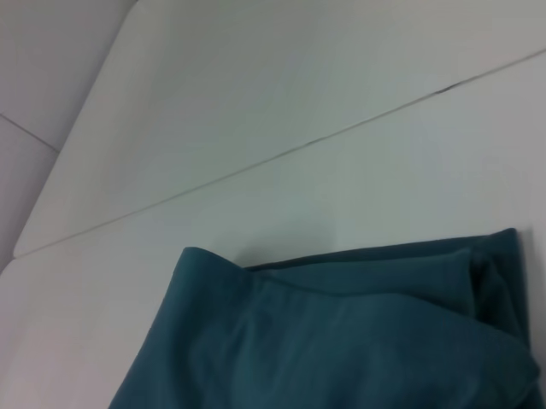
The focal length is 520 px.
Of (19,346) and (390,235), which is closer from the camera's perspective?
(390,235)

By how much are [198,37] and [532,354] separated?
61.5cm

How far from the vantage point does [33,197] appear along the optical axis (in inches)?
35.09

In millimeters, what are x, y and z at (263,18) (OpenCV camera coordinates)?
(-11, -216, 604)

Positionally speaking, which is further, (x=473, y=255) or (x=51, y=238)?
(x=51, y=238)

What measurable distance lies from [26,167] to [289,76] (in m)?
0.59

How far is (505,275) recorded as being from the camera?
0.24 meters

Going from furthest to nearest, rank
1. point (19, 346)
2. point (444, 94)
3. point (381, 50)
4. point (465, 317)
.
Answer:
point (19, 346)
point (381, 50)
point (444, 94)
point (465, 317)

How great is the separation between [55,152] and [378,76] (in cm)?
70.9

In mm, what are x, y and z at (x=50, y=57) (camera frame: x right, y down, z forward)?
(-400, -265, 949)

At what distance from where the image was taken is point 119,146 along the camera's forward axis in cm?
71.8

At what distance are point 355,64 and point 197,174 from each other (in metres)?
0.19

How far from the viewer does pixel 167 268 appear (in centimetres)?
46.6

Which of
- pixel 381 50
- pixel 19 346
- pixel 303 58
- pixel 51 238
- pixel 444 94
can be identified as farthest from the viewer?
pixel 51 238

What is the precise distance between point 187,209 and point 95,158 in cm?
32.9

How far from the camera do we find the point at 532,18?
323mm

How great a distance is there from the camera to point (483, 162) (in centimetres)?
29.3

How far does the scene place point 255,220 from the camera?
1.351 ft

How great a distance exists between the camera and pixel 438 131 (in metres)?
0.33

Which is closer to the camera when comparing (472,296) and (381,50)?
(472,296)

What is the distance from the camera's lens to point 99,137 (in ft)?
2.62

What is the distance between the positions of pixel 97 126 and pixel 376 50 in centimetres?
54.8

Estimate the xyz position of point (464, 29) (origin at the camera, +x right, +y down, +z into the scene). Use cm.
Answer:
(13.2, -12.1, 36.1)
